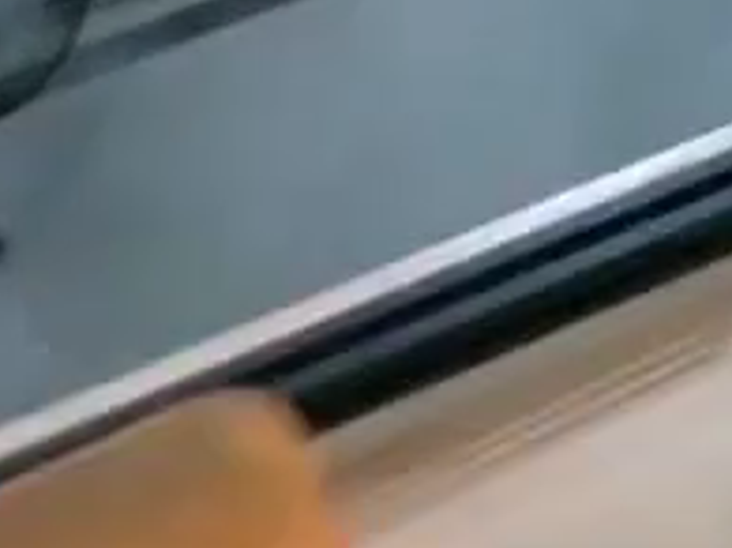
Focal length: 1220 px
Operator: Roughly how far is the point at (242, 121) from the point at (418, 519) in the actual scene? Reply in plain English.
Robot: Straight-line distance, the point at (242, 121) to the point at (418, 519): 1.45 m.
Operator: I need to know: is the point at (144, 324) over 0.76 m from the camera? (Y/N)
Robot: Y
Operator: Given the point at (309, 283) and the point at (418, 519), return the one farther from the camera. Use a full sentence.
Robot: Between the point at (309, 283) and the point at (418, 519), the object deeper in the scene is the point at (309, 283).
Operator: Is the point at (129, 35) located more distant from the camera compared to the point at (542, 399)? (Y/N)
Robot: Y
